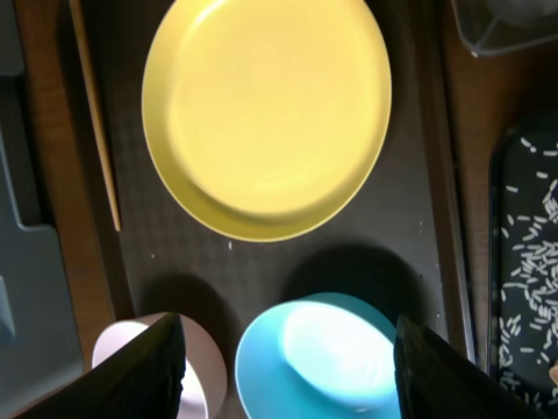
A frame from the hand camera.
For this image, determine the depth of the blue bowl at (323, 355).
272 millimeters
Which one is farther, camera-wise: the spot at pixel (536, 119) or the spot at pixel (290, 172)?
the spot at pixel (290, 172)
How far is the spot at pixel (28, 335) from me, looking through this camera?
359 millimeters
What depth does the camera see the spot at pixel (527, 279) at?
214 millimeters
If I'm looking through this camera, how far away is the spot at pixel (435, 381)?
73 millimeters
